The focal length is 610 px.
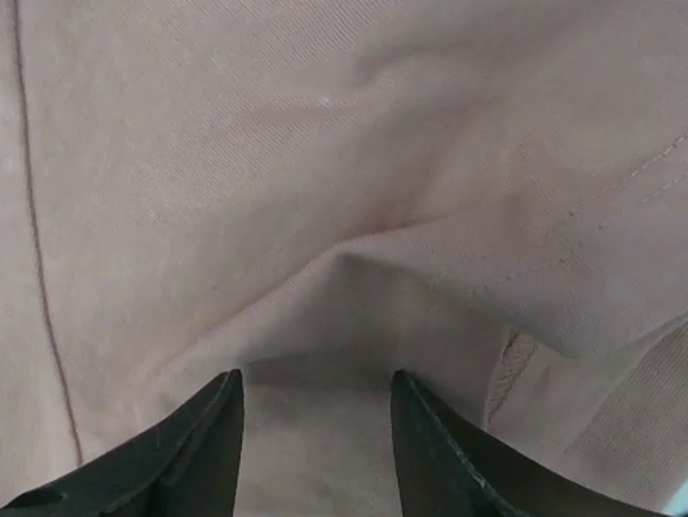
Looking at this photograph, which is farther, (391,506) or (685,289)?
(391,506)

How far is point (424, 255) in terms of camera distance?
0.129 m

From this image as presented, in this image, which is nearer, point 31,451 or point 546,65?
point 546,65

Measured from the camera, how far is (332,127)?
13.2cm

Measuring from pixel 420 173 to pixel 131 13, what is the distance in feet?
0.249

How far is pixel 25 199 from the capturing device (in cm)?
16.4

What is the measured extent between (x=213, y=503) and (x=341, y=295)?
0.055m

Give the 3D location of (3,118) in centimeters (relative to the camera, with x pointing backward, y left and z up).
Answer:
(-15.9, 8.9, 3.7)

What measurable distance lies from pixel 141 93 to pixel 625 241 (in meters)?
0.112

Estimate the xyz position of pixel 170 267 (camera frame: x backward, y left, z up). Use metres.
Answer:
(-0.153, 0.044, -0.002)

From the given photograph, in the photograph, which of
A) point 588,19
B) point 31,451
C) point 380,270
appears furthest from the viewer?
point 31,451

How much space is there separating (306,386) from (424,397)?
0.041 m

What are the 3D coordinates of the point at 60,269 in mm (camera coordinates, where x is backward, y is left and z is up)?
(-166, 79, -3)

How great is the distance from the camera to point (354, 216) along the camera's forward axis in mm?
137

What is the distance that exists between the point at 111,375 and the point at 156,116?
0.247 feet

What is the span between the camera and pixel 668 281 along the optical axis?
0.120 m

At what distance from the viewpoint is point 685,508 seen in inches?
1.37

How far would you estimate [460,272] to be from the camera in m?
0.128

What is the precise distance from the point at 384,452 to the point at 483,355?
3.8 centimetres

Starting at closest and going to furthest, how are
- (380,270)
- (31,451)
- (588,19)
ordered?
(588,19), (380,270), (31,451)

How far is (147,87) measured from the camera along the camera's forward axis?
0.477 ft

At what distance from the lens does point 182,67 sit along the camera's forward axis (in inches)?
5.56
